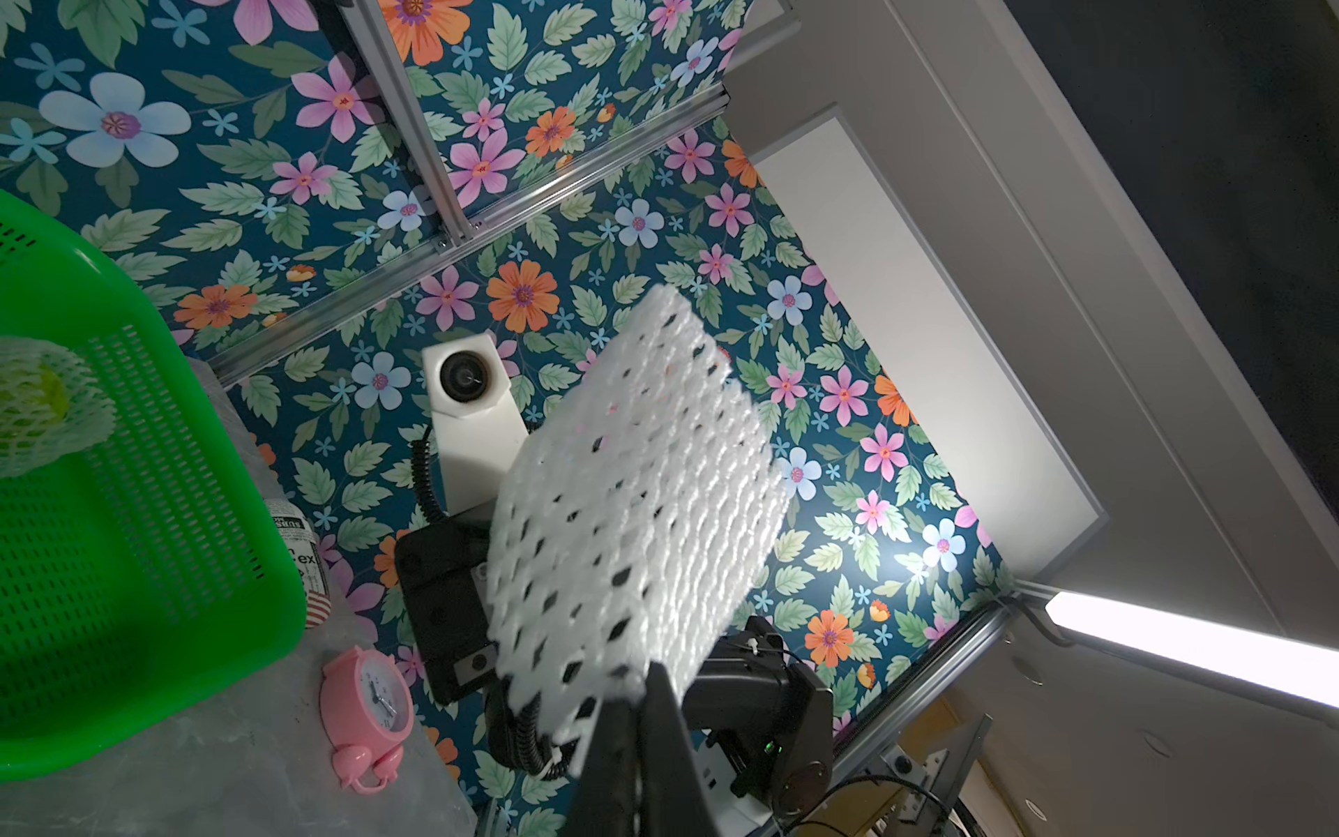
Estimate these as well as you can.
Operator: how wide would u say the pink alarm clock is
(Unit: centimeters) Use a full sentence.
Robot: The physical width of the pink alarm clock comes out to 10.4 cm.
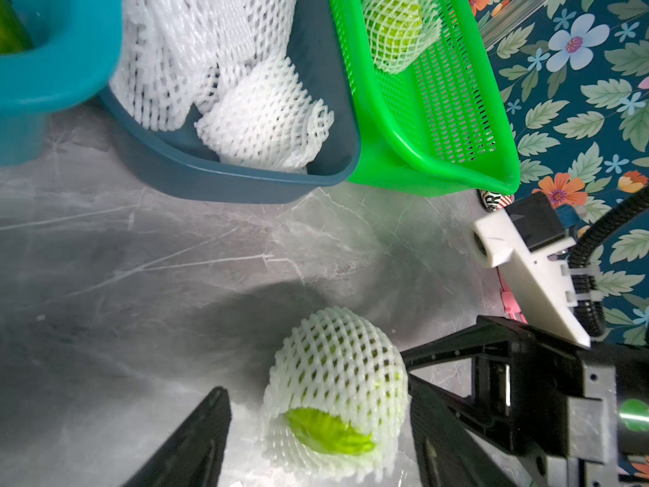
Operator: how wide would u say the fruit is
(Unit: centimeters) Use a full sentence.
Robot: The physical width of the fruit comes out to 2.1 cm.
